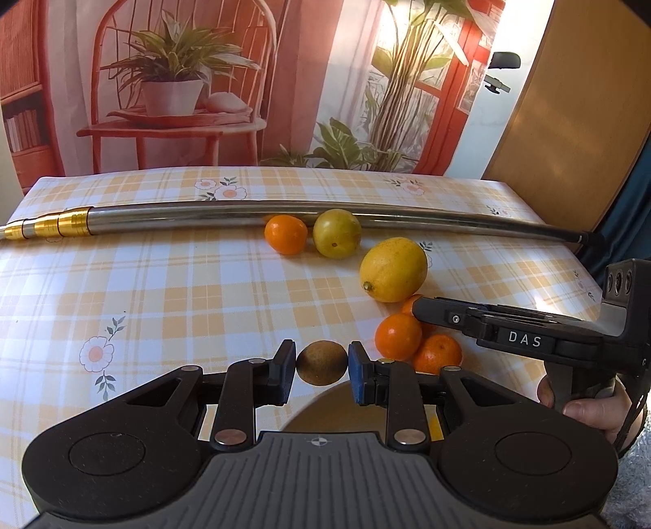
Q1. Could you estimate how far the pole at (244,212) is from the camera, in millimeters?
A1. I'd estimate 283 mm.

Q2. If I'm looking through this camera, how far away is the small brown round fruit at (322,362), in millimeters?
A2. Depth: 132 mm.

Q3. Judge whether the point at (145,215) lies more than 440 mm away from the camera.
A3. no

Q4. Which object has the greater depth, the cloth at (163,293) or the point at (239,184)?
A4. That's the point at (239,184).

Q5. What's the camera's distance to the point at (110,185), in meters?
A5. Roughly 0.317 m from the viewpoint.

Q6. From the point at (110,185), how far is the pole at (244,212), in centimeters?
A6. Somewhere around 21.2 cm.

